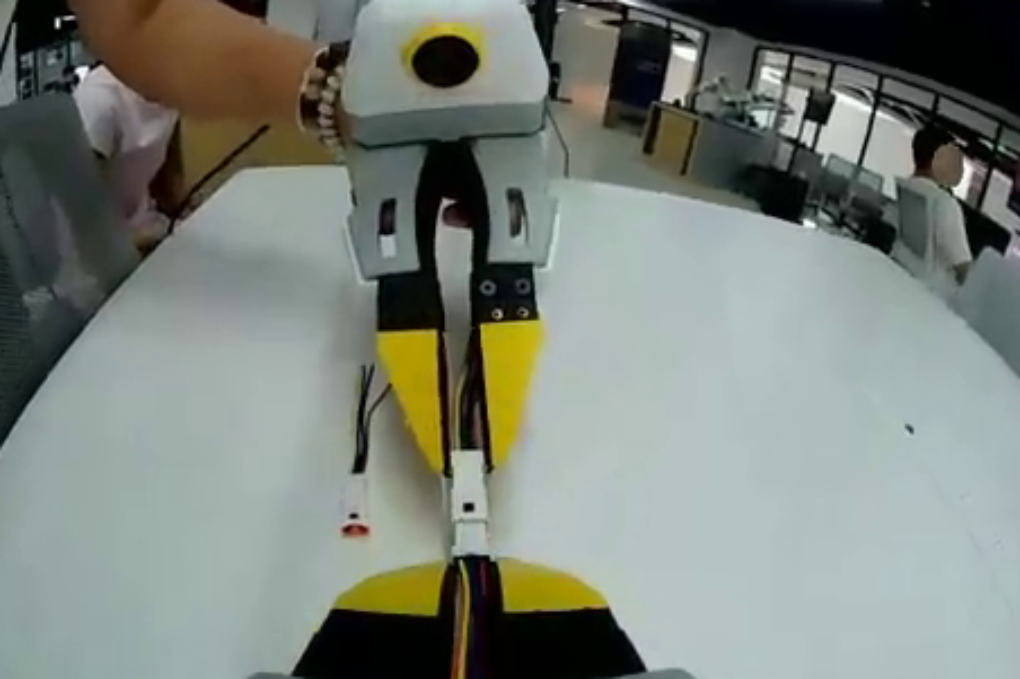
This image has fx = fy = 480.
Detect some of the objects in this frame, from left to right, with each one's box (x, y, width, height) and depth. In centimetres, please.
beaded bracelet: [298, 43, 50, 117], 21.8 cm
gray office chair: [781, 142, 43, 45], 370.4 cm
computer monitor: [803, 88, 32, 36], 302.5 cm
gray office chair: [808, 156, 47, 65], 369.2 cm

